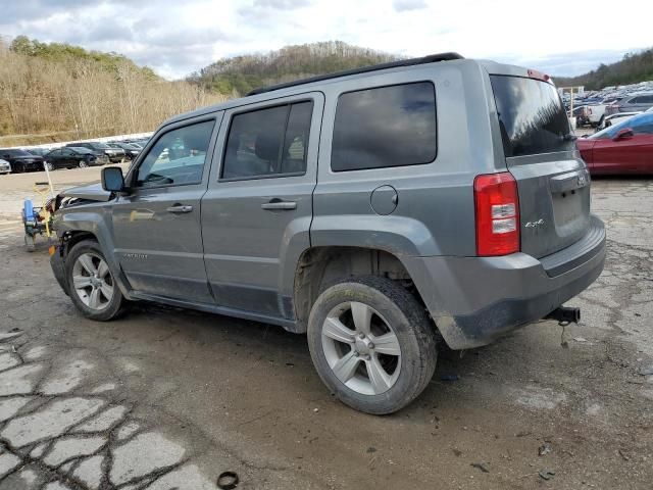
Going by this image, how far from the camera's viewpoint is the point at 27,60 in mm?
71188

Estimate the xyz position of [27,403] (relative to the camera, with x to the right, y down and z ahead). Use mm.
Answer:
(-1981, 1049, 3395)

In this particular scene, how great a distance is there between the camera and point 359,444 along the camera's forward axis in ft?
9.04

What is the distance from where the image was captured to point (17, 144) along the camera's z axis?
5741 cm

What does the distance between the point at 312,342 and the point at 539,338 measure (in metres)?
1.86

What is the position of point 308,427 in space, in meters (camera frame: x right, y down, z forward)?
(-0.10, 1.04, 2.94)

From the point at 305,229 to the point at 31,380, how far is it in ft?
7.86

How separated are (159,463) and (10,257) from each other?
6.88 metres

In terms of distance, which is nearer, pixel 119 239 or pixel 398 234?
pixel 398 234

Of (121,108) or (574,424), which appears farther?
(121,108)

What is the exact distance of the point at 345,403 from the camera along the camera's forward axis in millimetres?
3107

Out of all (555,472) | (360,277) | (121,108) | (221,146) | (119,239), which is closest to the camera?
(555,472)

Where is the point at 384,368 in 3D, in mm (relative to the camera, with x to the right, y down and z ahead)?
(349, 744, 3105)

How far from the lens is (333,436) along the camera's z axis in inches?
112

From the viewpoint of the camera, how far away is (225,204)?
3.50 m

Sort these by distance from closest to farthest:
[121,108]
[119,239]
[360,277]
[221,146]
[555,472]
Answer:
[555,472]
[360,277]
[221,146]
[119,239]
[121,108]

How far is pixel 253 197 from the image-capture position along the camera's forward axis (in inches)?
132

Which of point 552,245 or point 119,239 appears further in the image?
point 119,239

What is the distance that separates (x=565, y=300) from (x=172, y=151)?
3.02 m

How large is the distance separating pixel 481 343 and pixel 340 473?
3.18 feet

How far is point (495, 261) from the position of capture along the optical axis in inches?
98.7

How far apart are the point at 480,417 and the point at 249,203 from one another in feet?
6.28

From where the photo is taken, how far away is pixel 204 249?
3.71 meters
